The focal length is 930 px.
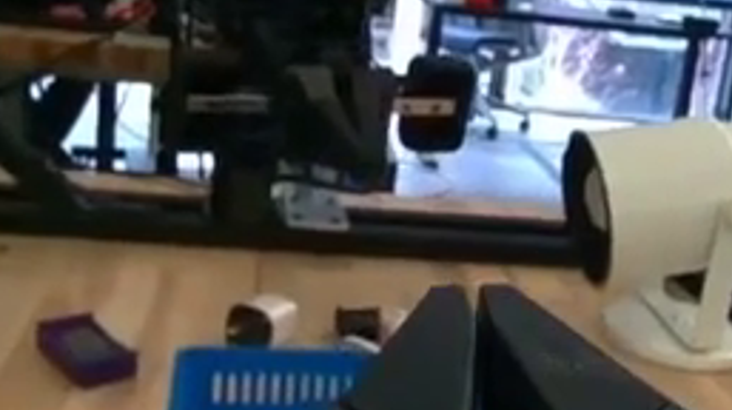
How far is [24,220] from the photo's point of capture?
0.73m

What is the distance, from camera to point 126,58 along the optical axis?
5.531ft

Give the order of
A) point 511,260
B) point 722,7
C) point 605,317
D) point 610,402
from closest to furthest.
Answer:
point 610,402, point 605,317, point 511,260, point 722,7

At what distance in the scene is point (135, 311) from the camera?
621mm

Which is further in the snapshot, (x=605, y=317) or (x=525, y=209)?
(x=525, y=209)

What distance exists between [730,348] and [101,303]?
0.42m

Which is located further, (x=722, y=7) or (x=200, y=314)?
(x=722, y=7)

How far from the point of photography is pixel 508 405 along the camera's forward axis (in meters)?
0.09

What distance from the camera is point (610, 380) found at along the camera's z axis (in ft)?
0.26

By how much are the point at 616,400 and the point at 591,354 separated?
0.01 metres

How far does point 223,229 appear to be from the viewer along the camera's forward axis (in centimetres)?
74.6

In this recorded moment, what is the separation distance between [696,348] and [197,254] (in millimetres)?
374

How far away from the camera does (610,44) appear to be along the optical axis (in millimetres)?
4354

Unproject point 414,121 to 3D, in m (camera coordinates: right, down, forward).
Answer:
(0.032, -0.054, 0.594)

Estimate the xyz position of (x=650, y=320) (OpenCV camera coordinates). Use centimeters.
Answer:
(20.1, 8.1, 64.8)

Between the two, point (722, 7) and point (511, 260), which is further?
point (722, 7)

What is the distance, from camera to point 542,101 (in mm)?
4441

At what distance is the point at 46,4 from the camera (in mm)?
1874

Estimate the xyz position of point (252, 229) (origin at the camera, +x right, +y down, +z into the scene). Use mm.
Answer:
(-90, 19, 747)

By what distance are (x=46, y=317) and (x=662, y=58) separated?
13.705 feet

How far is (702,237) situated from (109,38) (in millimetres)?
1336

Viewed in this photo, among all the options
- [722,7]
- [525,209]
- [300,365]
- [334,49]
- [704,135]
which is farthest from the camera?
[722,7]

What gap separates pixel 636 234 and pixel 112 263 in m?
0.38
